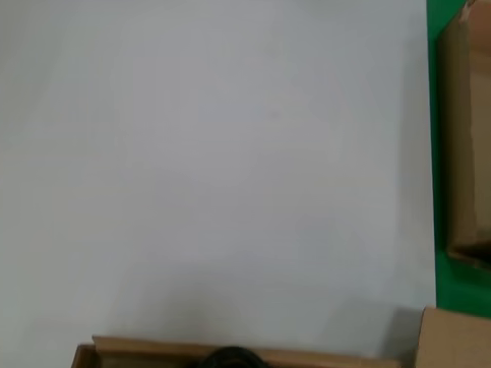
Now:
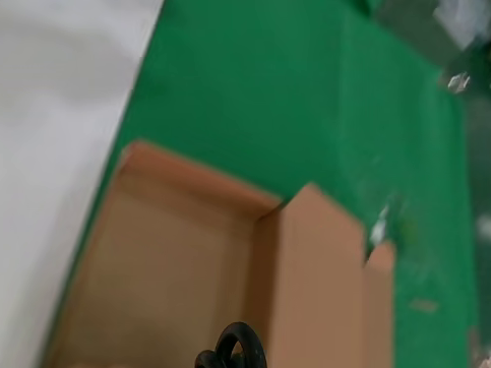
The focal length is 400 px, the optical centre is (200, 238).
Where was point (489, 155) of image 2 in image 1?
out of view
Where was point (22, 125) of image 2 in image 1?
[344, 11]
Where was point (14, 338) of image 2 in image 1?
[405, 203]
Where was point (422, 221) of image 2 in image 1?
out of view
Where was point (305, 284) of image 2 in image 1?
out of view
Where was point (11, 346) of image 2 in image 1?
[404, 211]
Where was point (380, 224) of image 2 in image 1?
out of view
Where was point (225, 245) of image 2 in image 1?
out of view
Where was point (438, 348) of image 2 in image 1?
out of view
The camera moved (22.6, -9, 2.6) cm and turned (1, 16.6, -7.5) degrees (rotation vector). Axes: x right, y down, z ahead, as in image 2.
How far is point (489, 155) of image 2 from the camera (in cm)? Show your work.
In image 1: out of view, so can't triangulate
Depth by eye ≈ 216.9 cm
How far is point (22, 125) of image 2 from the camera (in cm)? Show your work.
In image 1: (344, 11)
Lens distortion: small
With the camera's turn undone = (344, 11) rotated by (-1, -16.6, 7.5) degrees = (247, 47)
Disparity in x = 247 − 22 = 225 px
Pixels from centre = 247 − 200 = 47 px
Depth = (focal length × move right − pixels from centre × move ahead) ÷ disparity = (400 × 22.6 − 47 × 2.6) ÷ 225 = (9040 − 122.2) ÷ 225 = 8917.8 ÷ 225 = 39.6 cm
